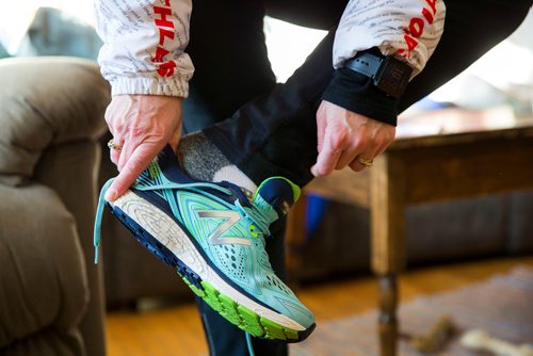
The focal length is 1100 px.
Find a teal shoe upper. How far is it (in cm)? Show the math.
Position in the image: (227, 229)
Edge pixels: (157, 159), (312, 317)
Size in pixels = sqrt((312 - 157)**2 + (317 - 159)**2) = 221 px
Actual size ~ 25.4 cm
Distance = focal length * actual size / size in pixels = 1100 * 25.4 / 221 = 126.4 cm
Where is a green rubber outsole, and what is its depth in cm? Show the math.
Position in the image: (242, 314)
Edge pixels: (178, 274), (301, 340)
Size in pixels = sqrt((301 - 178)**2 + (340 - 274)**2) = 140 px
Actual size ~ 15.7 cm
Distance = focal length * actual size / size in pixels = 1100 * 15.7 / 140 = 123.4 cm
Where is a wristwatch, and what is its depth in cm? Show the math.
Position in the image: (382, 71)
Edge pixels: (351, 59), (407, 83)
Size in pixels = sqrt((407 - 351)**2 + (83 - 59)**2) = 61 px
Actual size ~ 6.9 cm
Distance = focal length * actual size / size in pixels = 1100 * 6.9 / 61 = 124.4 cm
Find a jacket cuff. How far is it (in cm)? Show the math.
Position in the image: (149, 85)
Edge pixels: (111, 84), (188, 86)
Size in pixels = sqrt((188 - 111)**2 + (86 - 84)**2) = 77 px
Actual size ~ 8.7 cm
Distance = focal length * actual size / size in pixels = 1100 * 8.7 / 77 = 124.3 cm
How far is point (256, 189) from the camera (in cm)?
127.3
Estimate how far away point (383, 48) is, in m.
1.224
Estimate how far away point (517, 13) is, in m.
1.316
